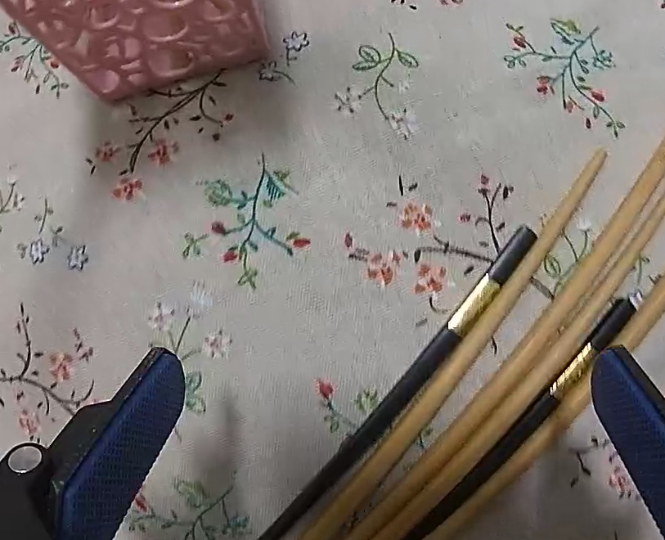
depth at pixel (496, 188):
6.3 inches
pixel (457, 9) z distance from camera:
6.6 inches
pixel (457, 9) ↔ pixel (496, 188) distance:
2.8 inches
pixel (613, 216) depth (from camera):
6.1 inches
distance from camera to pixel (508, 73):
6.4 inches
lens-to-pixel (561, 227) distance:
6.1 inches
